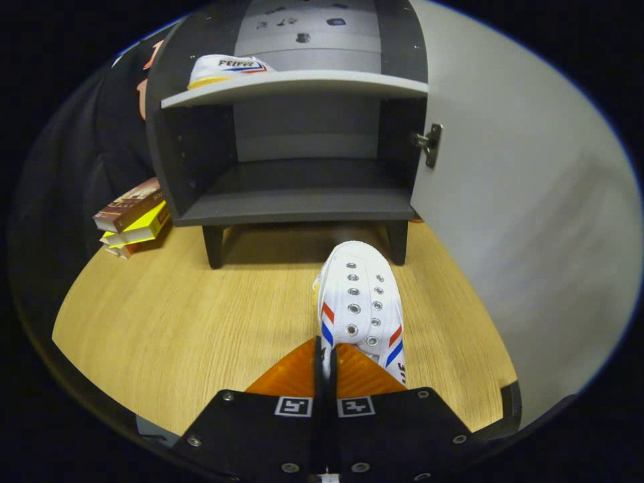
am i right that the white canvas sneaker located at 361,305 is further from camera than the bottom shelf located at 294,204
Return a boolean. false
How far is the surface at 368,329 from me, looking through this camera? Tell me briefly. Depth: 139 mm.
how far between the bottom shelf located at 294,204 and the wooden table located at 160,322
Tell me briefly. Approximately 284 mm.
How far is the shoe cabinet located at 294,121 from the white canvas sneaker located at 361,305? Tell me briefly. Estimated: 458 mm.
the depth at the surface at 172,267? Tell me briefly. About 340 mm.
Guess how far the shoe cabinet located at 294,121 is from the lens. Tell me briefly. I'd estimate 419 mm.
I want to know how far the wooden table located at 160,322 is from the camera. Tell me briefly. 241 mm.
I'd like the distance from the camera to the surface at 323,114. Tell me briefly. Maybe 410 mm.
